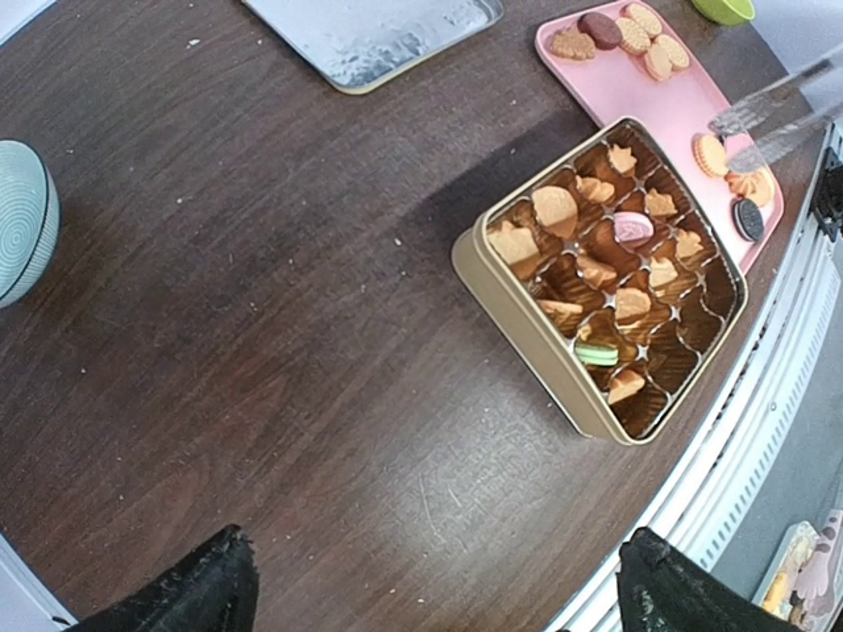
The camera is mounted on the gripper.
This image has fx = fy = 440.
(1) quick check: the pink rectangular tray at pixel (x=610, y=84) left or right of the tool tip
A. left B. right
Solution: B.
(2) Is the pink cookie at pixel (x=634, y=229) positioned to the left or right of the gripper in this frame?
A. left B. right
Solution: B.
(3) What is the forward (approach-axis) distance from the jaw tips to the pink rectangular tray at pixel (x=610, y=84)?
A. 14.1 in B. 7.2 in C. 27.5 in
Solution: A.
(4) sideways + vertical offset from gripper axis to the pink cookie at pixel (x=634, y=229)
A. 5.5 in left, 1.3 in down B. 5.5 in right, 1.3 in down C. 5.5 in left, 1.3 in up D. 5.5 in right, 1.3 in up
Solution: D.
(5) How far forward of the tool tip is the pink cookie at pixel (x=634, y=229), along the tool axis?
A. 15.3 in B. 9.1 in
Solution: B.
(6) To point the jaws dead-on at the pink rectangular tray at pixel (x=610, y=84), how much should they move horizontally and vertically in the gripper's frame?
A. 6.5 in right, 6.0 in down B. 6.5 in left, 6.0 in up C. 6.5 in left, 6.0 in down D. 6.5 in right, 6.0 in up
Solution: D.
